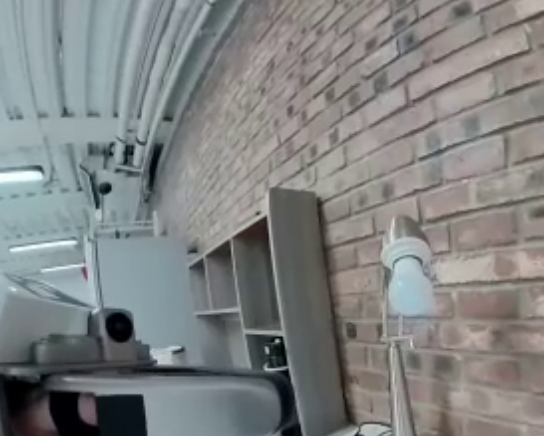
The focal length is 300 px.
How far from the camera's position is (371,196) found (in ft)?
2.08

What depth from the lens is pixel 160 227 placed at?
321.7 cm

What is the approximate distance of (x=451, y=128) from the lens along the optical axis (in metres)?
0.47

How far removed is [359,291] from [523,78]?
1.696 feet

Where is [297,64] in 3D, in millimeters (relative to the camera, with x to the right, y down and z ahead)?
(53, -469, 977)

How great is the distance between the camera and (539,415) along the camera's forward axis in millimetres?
256

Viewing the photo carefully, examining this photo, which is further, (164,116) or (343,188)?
(164,116)

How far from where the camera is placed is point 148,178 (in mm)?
3823

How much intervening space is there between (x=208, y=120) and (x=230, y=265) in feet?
3.19

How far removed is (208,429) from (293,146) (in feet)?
2.94

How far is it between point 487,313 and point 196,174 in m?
1.87

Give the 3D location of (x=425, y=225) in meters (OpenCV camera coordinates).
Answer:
(0.265, 0.002, 0.504)

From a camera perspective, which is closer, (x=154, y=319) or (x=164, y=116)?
(x=154, y=319)

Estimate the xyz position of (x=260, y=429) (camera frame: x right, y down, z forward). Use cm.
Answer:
(-1.1, 8.0, 10.5)

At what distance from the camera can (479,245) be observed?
40.0 cm

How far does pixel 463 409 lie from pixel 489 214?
1.148 feet

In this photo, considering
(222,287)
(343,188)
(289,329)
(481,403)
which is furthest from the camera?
(222,287)

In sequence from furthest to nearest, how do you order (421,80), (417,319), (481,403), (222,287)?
(222,287) > (421,80) > (417,319) > (481,403)

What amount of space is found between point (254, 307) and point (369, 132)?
57.6 cm

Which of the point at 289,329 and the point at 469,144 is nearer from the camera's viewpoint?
the point at 469,144

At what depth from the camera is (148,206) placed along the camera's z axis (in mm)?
4374

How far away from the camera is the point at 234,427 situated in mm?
104

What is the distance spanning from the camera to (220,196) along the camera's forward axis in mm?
1566
